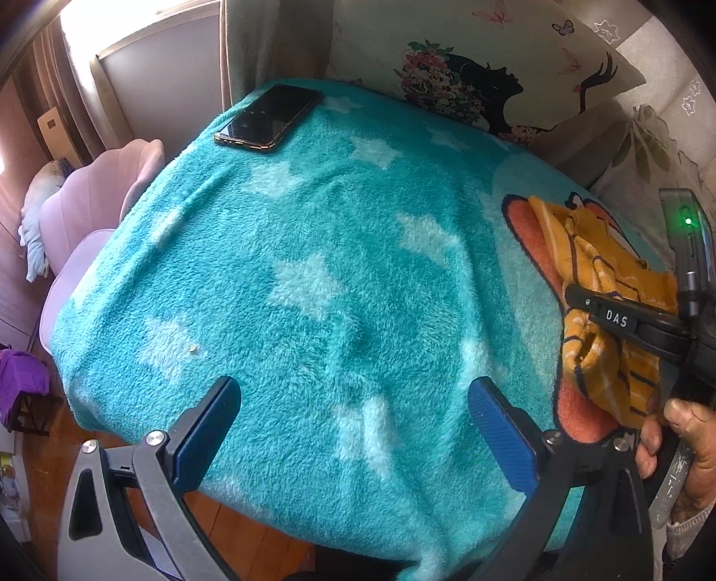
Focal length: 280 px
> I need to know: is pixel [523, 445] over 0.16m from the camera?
nope
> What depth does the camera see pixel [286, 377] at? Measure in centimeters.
16.8cm
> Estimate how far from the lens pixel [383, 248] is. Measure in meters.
0.214m
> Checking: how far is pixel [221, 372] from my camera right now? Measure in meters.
0.162m
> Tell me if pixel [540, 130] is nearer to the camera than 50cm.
yep
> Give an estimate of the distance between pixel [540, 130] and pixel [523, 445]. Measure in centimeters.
43.3cm
